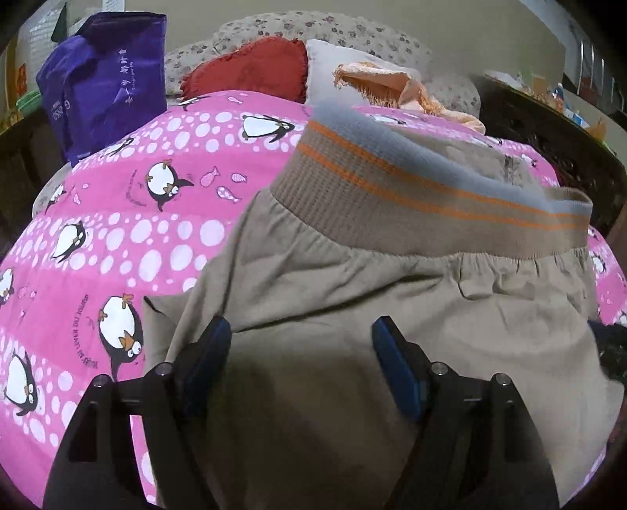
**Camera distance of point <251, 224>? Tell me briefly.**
Roughly 11.9 centimetres.

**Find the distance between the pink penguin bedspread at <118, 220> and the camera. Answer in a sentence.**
It's about 15.8 centimetres away.

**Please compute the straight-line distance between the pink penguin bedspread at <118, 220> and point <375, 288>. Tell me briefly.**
Best guess: 20.1 centimetres.

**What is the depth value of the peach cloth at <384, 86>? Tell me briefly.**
Around 51.8 centimetres.

